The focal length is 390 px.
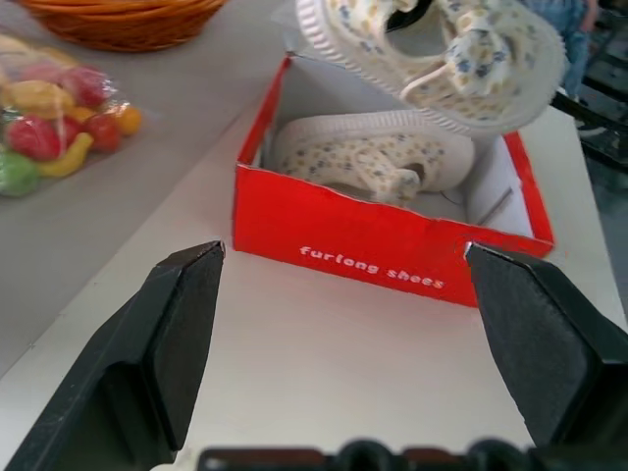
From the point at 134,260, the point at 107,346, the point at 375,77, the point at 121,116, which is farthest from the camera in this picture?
the point at 121,116

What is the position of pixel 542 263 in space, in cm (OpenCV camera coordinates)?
(4.8, 0.6, 8.0)

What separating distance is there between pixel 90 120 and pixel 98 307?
0.509 feet

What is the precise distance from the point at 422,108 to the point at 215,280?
0.566 ft

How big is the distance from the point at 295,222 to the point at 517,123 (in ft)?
0.476

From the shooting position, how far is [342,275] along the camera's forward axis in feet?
0.895

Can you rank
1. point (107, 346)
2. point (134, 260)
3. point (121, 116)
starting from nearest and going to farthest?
point (107, 346), point (134, 260), point (121, 116)

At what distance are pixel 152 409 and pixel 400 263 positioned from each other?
0.208 meters

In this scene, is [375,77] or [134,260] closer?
[375,77]

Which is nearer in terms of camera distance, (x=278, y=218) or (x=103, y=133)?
(x=278, y=218)

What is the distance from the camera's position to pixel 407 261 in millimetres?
251

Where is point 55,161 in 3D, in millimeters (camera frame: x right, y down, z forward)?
(-187, -54, 278)

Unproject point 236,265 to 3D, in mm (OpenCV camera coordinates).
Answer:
(-52, 20, 267)

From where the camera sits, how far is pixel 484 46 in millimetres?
194

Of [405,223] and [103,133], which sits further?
[103,133]

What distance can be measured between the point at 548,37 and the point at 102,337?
25.7cm

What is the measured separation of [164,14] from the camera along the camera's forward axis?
0.378m

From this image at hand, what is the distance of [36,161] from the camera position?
0.269 metres

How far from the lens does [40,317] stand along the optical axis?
226mm

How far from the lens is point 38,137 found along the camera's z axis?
0.267 metres

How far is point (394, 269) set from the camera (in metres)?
0.259

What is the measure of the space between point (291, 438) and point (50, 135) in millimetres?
262

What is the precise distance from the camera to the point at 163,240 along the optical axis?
27.3cm
